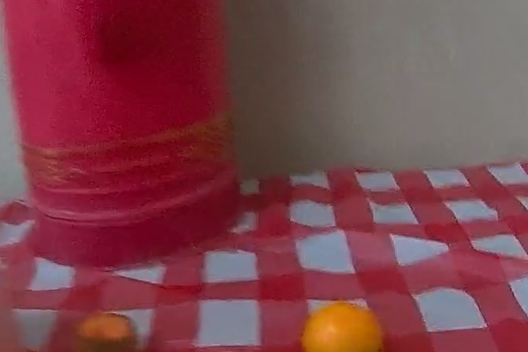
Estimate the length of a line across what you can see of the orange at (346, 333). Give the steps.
True span ~ 3.4 cm
Edge pixels: (303, 333), (382, 333)
Span in pixels = 382 - 303 = 79 px
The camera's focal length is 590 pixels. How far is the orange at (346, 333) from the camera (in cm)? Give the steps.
Distance = focal length * true span / span in pixels = 590 * 3.4 / 79 = 25.4 cm
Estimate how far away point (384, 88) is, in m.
0.471
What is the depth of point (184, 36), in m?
0.316
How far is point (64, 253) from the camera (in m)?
0.343
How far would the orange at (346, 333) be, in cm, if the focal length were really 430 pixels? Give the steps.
Distance = focal length * true span / span in pixels = 430 * 3.4 / 79 = 18.5 cm
